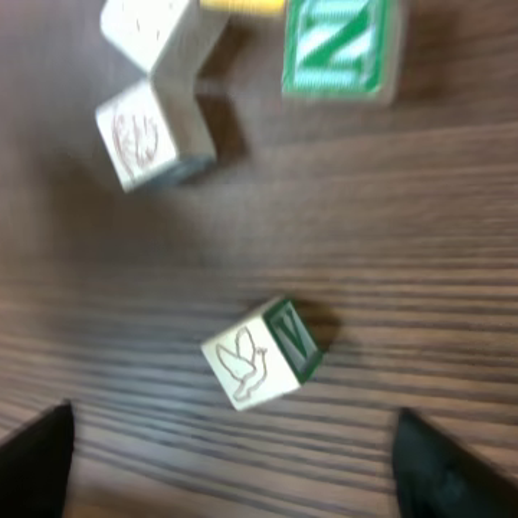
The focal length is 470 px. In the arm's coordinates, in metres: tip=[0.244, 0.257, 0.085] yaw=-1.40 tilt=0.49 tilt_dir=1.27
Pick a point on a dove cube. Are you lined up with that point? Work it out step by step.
Dove cube: at (264, 354)
Going straight down, the gripper lands at: (341, 301)
Gap right in the picture ≈ -0.020 m
Gap up in the picture ≈ -0.015 m
Picture right, in the arm's axes = (cos(yaw), sin(yaw)) = (cos(-1.40), sin(-1.40)) = (0.170, -0.985)
Picture up, in the arm's axes = (-sin(yaw), cos(yaw)) = (0.985, 0.170)
Move = gap right × picture right + gap up × picture up = -0.020 × (0.170, -0.985) + (-0.015) × (0.985, 0.170) = (-0.018, 0.017) m
Goal = tip + move = (0.244, 0.257) + (-0.018, 0.017) = (0.226, 0.274) m
Length of the move = √((-0.018)² + 0.017²) = 0.025 m
Lined up (within 0.02 m)? 0.025 ≥ 0.02, so no
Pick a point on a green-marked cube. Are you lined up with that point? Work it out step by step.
Green-marked cube: at (344, 33)
Going straight down, the gripper lands at: (341, 301)
Gap right in the picture ≈ 0.004 m
Gap up in the picture ≈ 0.089 m
Picture right, in the arm's axes = (cos(yaw), sin(yaw)) = (cos(-1.40), sin(-1.40)) = (0.170, -0.985)
Picture up, in the arm's axes = (-sin(yaw), cos(yaw)) = (0.985, 0.170)
Move = gap right × picture right + gap up × picture up = 0.004 × (0.170, -0.985) + 0.089 × (0.985, 0.170) = (0.088, 0.011) m
Goal = tip + move = (0.244, 0.257) + (0.088, 0.011) = (0.332, 0.268) m
Length of the move = √(0.088² + 0.011²) = 0.089 m
Lined up (within 0.02 m)? 0.089 ≥ 0.02, so no
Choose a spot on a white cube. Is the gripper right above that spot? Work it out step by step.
White cube: at (166, 33)
Going straight down, the gripper lands at: (341, 301)
Gap right in the picture ≈ -0.056 m
Gap up in the picture ≈ 0.094 m
Picture right, in the arm's axes = (cos(yaw), sin(yaw)) = (cos(-1.40), sin(-1.40)) = (0.170, -0.985)
Picture up, in the arm's axes = (-sin(yaw), cos(yaw)) = (0.985, 0.170)
Move = gap right × picture right + gap up × picture up = -0.056 × (0.170, -0.985) + 0.094 × (0.985, 0.170) = (0.083, 0.071) m
Goal = tip + move = (0.244, 0.257) + (0.083, 0.071) = (0.327, 0.328) m
Length of the move = √(0.083² + 0.071²) = 0.109 m
Lined up (within 0.02 m)? 0.109 ≥ 0.02, so no
